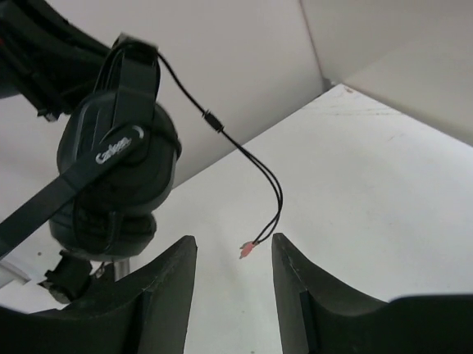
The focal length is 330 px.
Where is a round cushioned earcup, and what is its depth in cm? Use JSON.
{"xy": [137, 229], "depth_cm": 21.1}
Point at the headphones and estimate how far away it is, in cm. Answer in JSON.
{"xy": [107, 224], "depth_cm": 19.9}
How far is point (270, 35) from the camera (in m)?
0.85
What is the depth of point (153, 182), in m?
0.20
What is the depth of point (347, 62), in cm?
79.4
